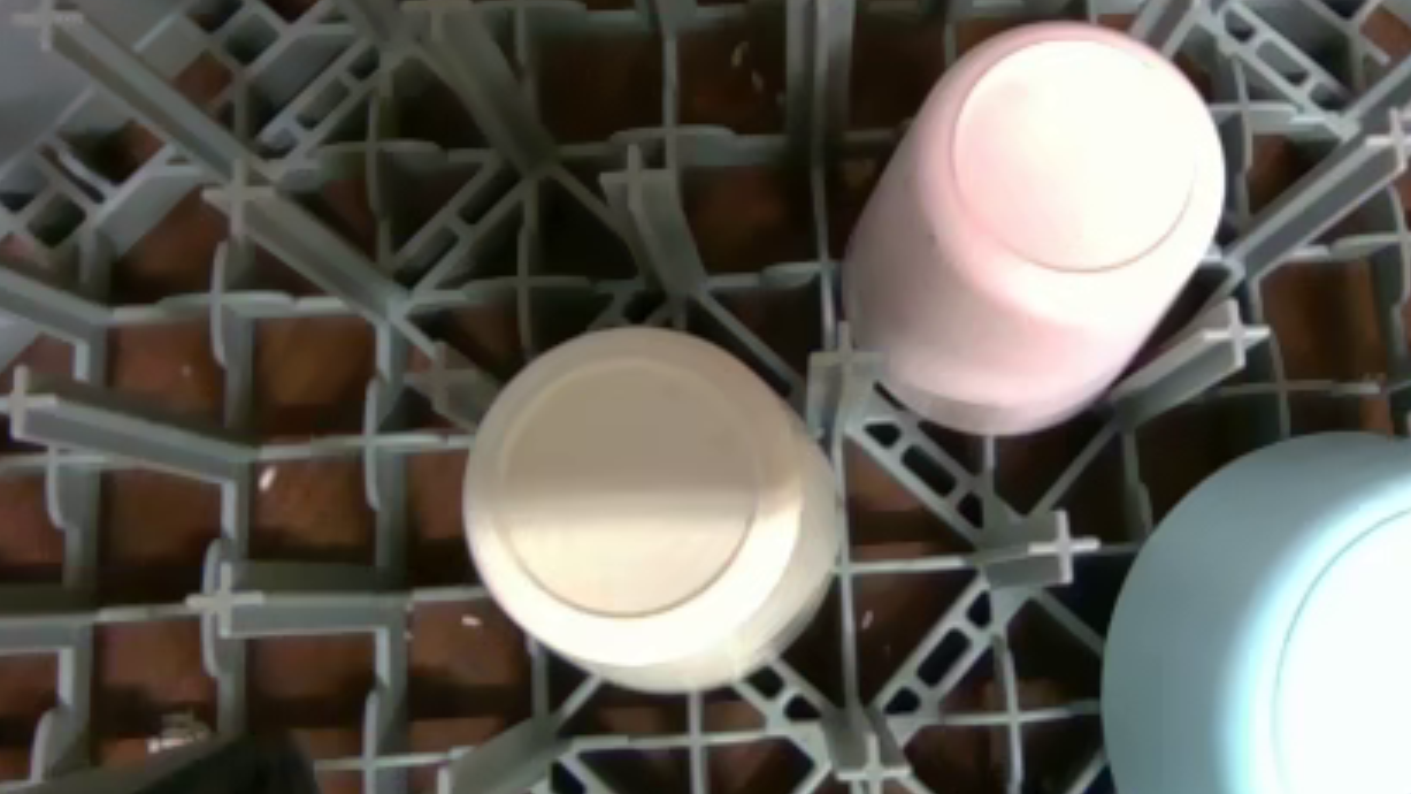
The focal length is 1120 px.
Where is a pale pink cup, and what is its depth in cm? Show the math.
Location: (1043, 212)
Opposite edges: (897, 149), (1164, 308)
Size in the image = sqrt((1164 - 897)^2 + (308 - 149)^2) = 311 px
Physical size ≈ 5.7 cm
Distance from the camera = focal length * physical size / size in the image = 1120 * 5.7 / 311 = 20.5 cm
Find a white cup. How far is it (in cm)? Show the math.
Location: (650, 505)
Opposite edges: (575, 661), (728, 356)
Size in the image = sqrt((728 - 575)^2 + (661 - 356)^2) = 341 px
Physical size ≈ 5.8 cm
Distance from the camera = focal length * physical size / size in the image = 1120 * 5.8 / 341 = 19.0 cm
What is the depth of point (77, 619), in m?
0.269
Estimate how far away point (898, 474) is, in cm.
28.7
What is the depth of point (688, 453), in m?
0.189
